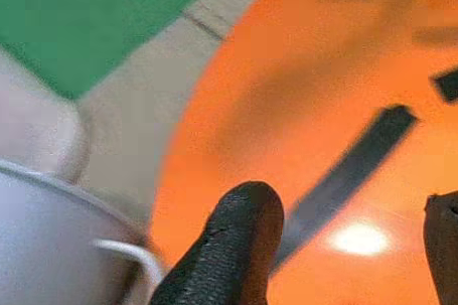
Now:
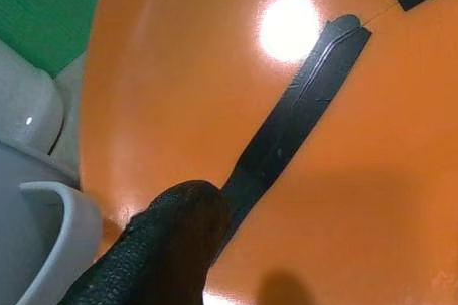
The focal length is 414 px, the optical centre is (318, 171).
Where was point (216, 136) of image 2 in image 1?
hidden
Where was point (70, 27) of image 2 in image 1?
[95, 56]
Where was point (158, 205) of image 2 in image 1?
on the gripper
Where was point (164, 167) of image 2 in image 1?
hidden
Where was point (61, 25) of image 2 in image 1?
[86, 54]
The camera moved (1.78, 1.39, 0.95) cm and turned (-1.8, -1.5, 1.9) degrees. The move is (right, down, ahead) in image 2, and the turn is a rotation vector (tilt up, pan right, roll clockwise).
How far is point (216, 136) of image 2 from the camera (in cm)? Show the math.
Match in image 1: hidden, so can't triangulate
Depth by eye ≈ 15.2 cm
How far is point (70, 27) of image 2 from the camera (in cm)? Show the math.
Match in image 1: (95, 56)
Lens distortion: small
Without the rotation = (95, 56) rotated by (1.8, 1.5, -1.9) degrees = (103, 51)
Disparity in x = 103 − 70 = 33 px
Pixels from centre = 103 − 318 = -215 px
Depth = (focal length × move right − pixels from centre × move ahead) ÷ disparity = (414 × 1.78 − (-215) × 0.95) ÷ 33 = (736.92 − (-204.25)) ÷ 33 = 941.17 ÷ 33 = 28.5 cm
